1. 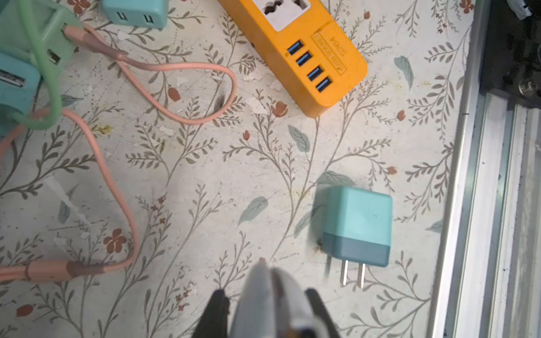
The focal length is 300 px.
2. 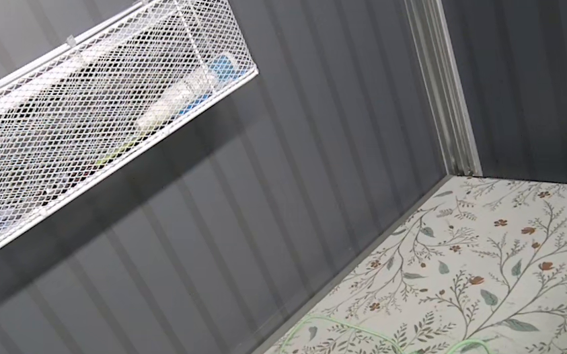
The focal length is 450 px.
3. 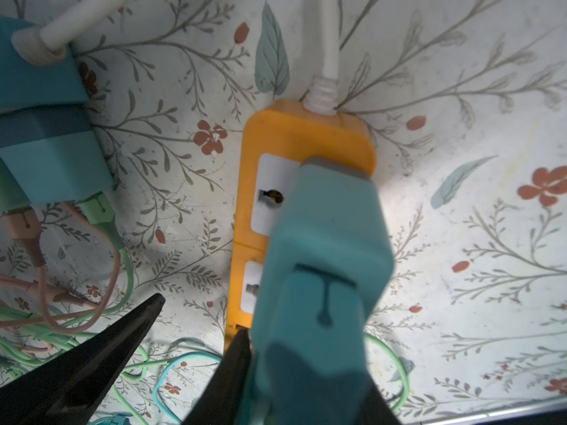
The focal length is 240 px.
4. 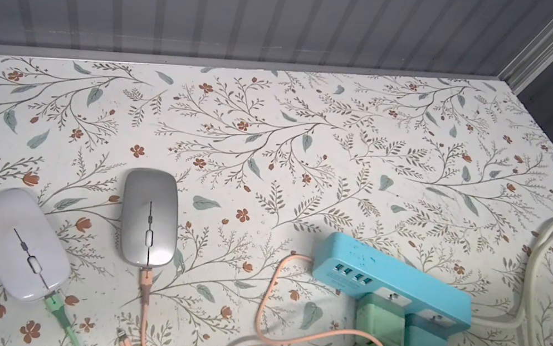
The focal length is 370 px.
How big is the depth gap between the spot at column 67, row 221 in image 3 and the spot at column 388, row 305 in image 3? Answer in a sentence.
The gap is 4.0 cm.
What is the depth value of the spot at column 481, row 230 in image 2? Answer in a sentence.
The spot at column 481, row 230 in image 2 sits about 71.2 cm away.
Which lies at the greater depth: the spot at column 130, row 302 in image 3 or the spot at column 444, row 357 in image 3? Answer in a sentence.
It would be the spot at column 130, row 302 in image 3.
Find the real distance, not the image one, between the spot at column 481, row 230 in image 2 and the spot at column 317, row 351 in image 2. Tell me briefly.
Estimated: 28.9 cm.
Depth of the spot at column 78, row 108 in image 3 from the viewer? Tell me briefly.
Depth: 13.7 cm.
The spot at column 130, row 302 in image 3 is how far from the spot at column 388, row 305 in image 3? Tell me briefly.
About 20.6 cm.
